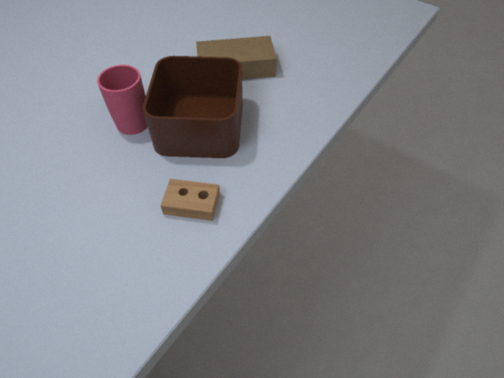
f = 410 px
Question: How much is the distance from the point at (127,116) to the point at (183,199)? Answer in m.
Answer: 0.158 meters

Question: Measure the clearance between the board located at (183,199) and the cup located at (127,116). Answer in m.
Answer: 0.116 meters

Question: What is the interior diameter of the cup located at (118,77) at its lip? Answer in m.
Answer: 0.052 meters

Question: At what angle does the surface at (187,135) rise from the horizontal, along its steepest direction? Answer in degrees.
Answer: 90°

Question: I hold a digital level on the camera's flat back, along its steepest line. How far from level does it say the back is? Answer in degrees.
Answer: 37°

